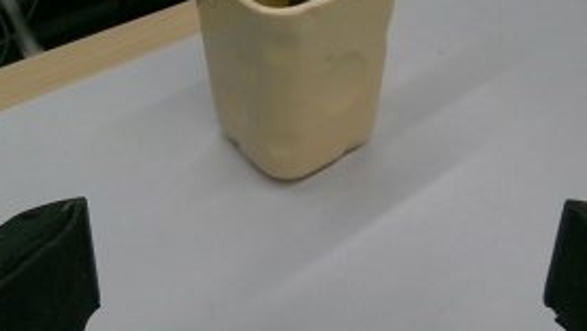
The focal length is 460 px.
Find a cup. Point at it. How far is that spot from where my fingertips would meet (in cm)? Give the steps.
Where the fingertips would meet: at (330, 240), depth ≈ 11.2 cm
Cup: at (299, 67), depth ≈ 21.2 cm
Forward = object depth − fingertip depth = 21.2 − 11.2 = 10.0 cm
Right of the fingertips ≈ -0.4 cm
Down from the fingertips ≈ -7.3 cm
Total distance = √(forward² + right² + down²) = √(10.0² + (-0.4)² + (-7.3)²) = 12.4 cm
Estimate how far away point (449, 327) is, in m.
0.215
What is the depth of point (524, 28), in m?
0.385
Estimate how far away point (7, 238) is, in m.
0.074
